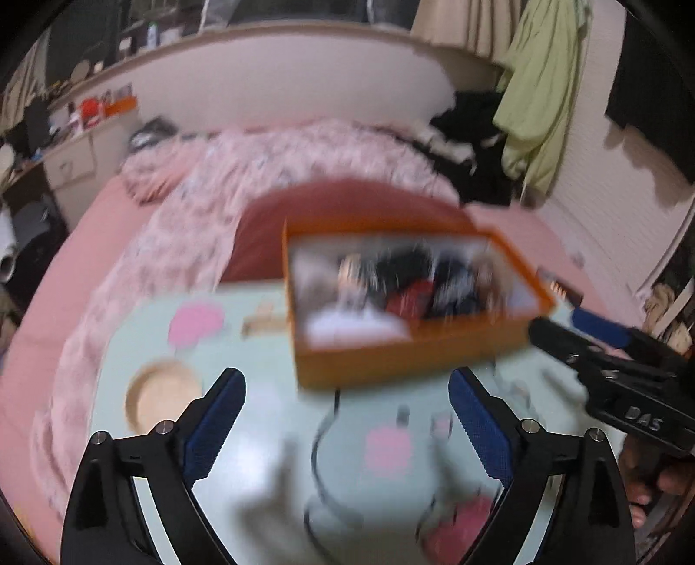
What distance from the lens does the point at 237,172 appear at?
54.6 centimetres

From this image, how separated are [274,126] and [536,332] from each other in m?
1.281

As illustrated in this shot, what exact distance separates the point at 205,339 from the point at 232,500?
0.139 m

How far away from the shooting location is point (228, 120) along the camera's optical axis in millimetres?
962

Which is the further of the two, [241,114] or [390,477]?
[241,114]

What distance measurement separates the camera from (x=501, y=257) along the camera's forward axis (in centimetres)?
25.5

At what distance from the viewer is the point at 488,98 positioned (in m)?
0.835

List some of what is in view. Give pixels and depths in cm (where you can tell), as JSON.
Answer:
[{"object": "orange box", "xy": [413, 355], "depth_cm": 17.2}, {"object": "black cable", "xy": [319, 439]}, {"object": "round wooden dish", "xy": [160, 399], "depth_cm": 17.3}]

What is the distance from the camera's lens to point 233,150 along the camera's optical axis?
57.3cm

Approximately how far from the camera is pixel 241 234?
0.296 metres

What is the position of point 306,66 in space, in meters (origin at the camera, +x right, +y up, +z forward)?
(-0.179, 0.995, 0.837)

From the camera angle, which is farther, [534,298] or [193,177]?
[193,177]

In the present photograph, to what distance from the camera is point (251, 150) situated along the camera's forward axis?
0.585m

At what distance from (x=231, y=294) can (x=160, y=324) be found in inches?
3.21

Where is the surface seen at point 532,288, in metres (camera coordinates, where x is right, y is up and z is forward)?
(0.187, 0.007, 0.222)

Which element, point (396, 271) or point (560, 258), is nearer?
point (396, 271)

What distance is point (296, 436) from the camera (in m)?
0.169

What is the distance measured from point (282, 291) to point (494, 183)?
1.046 metres
